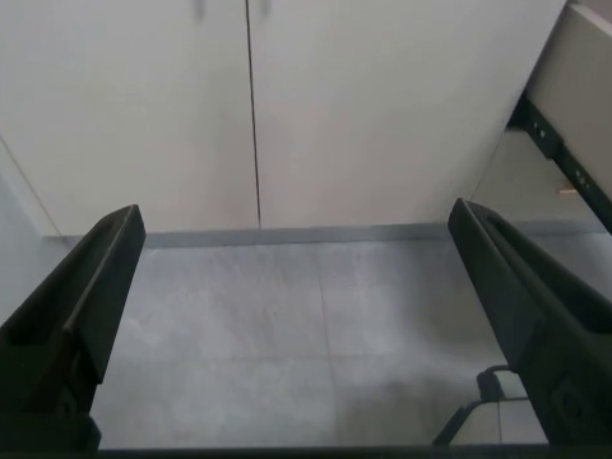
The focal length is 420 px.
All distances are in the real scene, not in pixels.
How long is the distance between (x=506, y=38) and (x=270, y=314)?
24.06 inches

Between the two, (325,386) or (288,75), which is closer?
(288,75)

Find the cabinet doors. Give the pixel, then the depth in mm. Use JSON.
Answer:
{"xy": [244, 115], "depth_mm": 638}

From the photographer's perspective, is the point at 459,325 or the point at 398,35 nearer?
the point at 398,35

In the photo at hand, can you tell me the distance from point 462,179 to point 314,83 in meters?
0.354

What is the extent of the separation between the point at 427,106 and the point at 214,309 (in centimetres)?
54.7

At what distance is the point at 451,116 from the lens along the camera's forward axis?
687 mm

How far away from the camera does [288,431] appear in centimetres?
69.8

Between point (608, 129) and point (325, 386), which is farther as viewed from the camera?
point (325, 386)

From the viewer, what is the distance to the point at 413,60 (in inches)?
23.85

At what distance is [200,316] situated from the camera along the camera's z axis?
32.52 inches

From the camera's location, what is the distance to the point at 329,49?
1.888ft

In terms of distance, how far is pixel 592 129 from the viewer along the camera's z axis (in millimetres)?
559

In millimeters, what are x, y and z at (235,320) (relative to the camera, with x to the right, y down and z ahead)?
(-146, 184, 827)

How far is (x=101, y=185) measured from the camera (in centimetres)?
70.8

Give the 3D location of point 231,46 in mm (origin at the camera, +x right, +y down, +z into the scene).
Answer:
(-102, -247, 553)

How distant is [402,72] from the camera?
617 millimetres

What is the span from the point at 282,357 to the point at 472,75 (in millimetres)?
572
